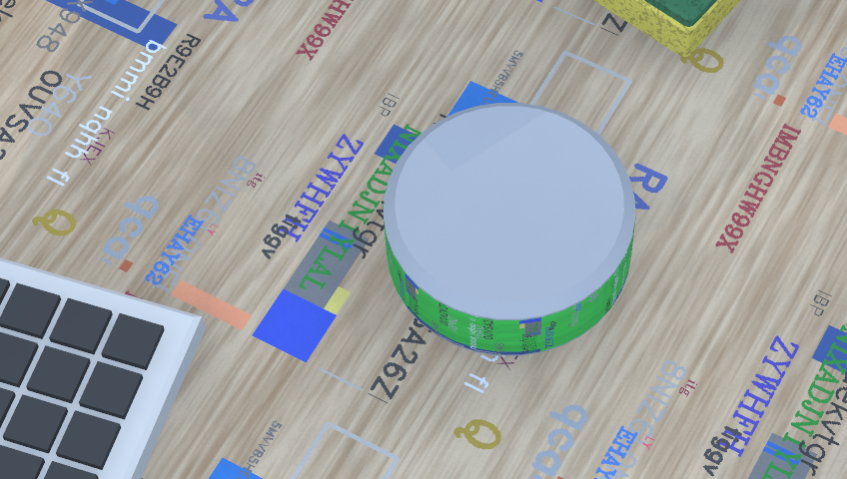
In camera coordinates, the spot at pixel (x=173, y=386) has a depth of 71.4 cm.
The camera's distance to the can at (x=508, y=229) comes out to 71.1 cm.
Relative to the camera, the spot at pixel (x=672, y=60) sits at a depth of 78.5 cm.
